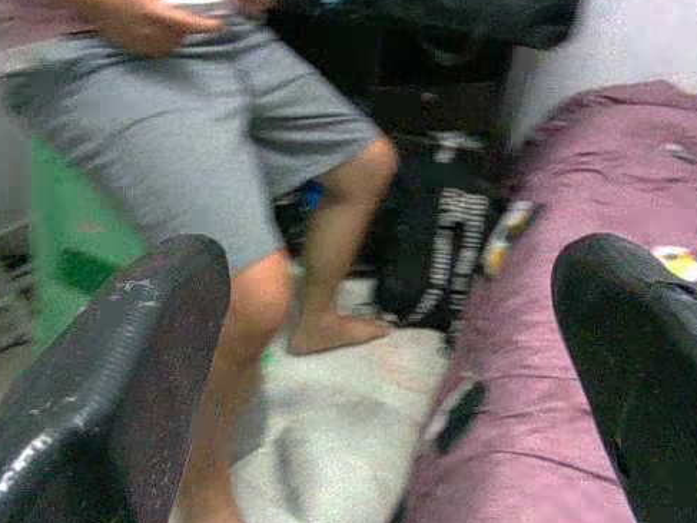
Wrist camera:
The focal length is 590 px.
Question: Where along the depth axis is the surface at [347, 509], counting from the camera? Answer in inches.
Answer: About 38.0 inches

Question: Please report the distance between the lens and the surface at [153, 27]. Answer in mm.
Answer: About 655 millimeters

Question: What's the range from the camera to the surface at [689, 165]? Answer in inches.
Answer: About 44.7 inches

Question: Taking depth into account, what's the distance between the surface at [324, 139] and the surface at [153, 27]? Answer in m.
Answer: About 0.356 meters

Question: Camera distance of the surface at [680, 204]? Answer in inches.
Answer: About 39.8 inches

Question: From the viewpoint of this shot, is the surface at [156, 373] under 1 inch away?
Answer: Nope

